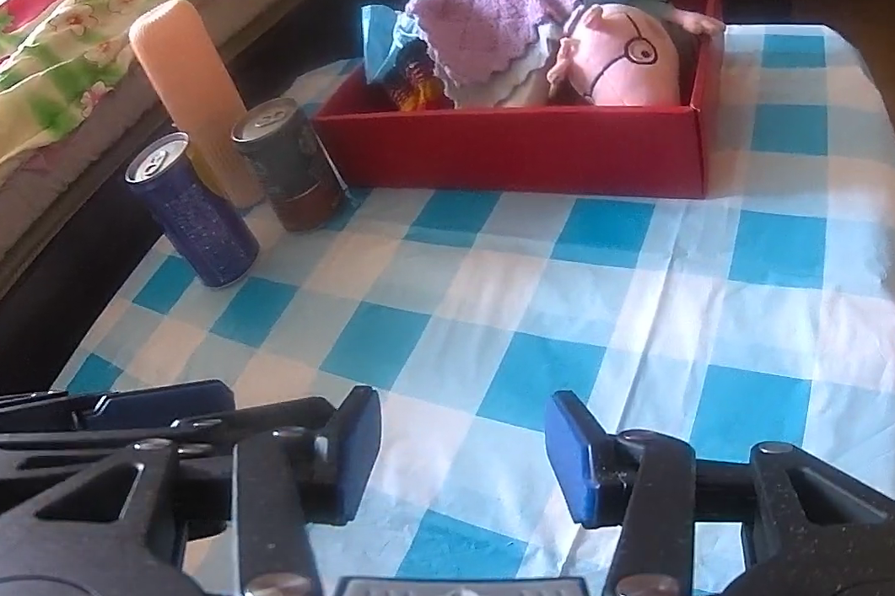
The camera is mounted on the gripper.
**The tall peach ribbed bottle at pixel (196, 86) never gets reached by a sideways scan starting at the image centre if the scan goes which way, right or left?**
right

**Trimming the image upward from its lower edge, which of the tall peach ribbed bottle at pixel (196, 86) or the blue can at pixel (191, 212) is the last to be trimmed off?**
the tall peach ribbed bottle

